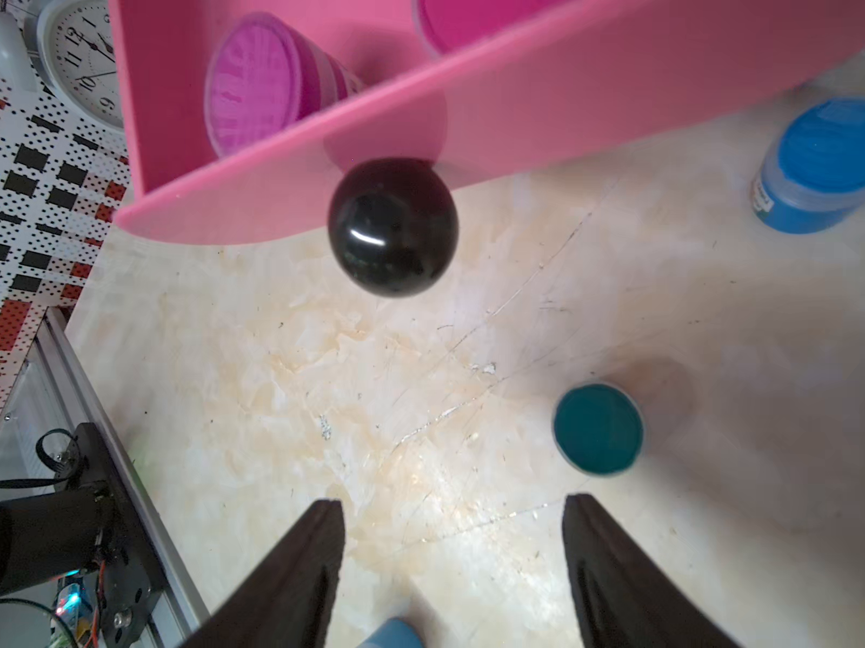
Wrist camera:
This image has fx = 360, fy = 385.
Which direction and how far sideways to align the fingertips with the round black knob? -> Left by 1.2 cm.
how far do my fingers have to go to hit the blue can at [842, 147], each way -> Right by 12.6 cm, up by 8.2 cm, forward by 6.6 cm.
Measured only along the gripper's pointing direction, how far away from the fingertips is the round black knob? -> 1.4 cm.
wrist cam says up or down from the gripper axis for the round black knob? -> Up.
